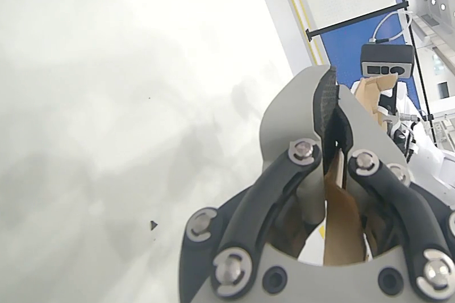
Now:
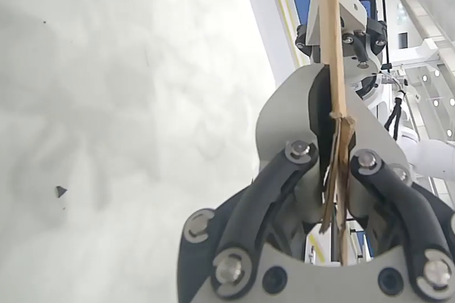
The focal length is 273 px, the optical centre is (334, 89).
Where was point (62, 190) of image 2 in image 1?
[154, 224]
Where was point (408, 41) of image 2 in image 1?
[448, 90]
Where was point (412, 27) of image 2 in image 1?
[450, 76]
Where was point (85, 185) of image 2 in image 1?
[170, 222]
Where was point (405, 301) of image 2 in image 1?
on the gripper
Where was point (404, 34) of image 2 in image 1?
[444, 84]
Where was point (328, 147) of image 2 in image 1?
moved
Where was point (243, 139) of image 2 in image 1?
hidden
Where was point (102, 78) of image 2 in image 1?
[185, 137]
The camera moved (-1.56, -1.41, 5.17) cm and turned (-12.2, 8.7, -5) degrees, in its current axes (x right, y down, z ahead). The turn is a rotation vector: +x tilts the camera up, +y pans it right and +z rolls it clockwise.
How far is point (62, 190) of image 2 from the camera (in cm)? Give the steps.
Match in image 1: (154, 224)
Lens distortion: too large to triangulate
Estimated depth ~ 17.6 cm
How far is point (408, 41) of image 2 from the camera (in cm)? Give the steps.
Match in image 1: (448, 90)
Lens distortion: small
Corrected for the turn = (448, 90) rotated by (12.2, -8.7, 5) degrees = (405, 40)
Disparity in x = 405 - 408 = -3 px, too small to triangulate
Estimated depth ~ 683.0 cm
